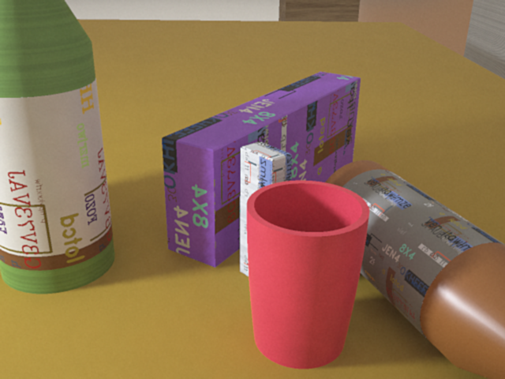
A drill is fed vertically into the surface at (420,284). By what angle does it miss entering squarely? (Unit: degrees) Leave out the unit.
69
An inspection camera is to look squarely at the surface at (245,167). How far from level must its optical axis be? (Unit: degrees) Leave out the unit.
0
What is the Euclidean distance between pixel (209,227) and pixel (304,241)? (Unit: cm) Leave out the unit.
10.6
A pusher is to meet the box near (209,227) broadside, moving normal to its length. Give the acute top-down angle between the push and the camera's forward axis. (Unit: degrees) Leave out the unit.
57
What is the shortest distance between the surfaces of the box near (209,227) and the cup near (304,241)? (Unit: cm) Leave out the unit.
4.7
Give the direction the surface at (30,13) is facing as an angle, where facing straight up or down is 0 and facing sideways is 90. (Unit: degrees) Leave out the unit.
62
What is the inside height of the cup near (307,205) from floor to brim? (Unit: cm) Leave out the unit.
6.5
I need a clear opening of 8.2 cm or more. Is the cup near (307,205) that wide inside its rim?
No.
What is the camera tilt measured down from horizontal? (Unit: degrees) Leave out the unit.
25
